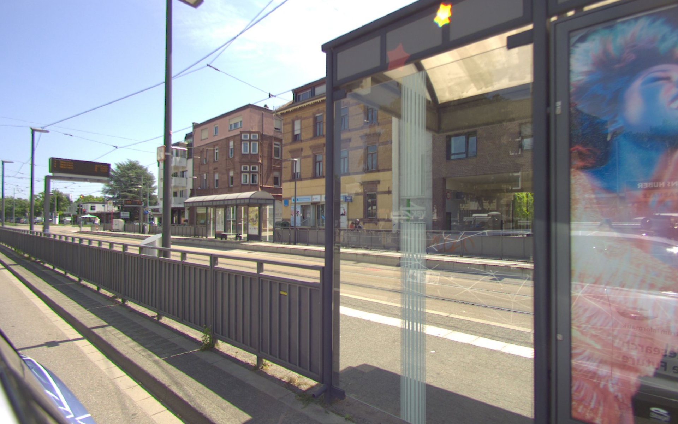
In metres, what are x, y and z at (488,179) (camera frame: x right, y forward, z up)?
(10.78, 24.55, 2.13)

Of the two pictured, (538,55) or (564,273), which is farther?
(564,273)

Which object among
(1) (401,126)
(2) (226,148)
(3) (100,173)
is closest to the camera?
(1) (401,126)

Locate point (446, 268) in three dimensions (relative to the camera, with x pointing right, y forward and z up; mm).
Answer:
(3620, 11296, -1778)

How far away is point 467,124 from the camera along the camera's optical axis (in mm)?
3707

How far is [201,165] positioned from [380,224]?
3031 centimetres

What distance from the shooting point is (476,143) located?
22486 millimetres

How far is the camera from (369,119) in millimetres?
2267

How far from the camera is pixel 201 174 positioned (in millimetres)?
47762

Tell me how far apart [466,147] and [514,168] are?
3.47 m

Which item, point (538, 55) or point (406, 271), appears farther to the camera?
point (406, 271)

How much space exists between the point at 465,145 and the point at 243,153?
24154mm

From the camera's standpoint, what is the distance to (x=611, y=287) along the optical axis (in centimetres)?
850

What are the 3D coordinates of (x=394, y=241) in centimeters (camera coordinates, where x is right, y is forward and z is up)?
(262, 1532, -130)

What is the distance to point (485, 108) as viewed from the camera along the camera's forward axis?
362 cm

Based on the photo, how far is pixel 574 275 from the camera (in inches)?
355

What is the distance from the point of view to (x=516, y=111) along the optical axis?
3.41m

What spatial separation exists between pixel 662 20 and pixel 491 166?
22236 mm

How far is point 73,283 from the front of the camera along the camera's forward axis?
734 centimetres

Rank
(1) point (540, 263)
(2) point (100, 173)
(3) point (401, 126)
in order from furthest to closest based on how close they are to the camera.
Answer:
1. (2) point (100, 173)
2. (1) point (540, 263)
3. (3) point (401, 126)

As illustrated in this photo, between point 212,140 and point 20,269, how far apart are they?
38.2 metres

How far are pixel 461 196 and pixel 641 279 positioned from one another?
17286 mm

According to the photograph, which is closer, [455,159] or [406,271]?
[406,271]
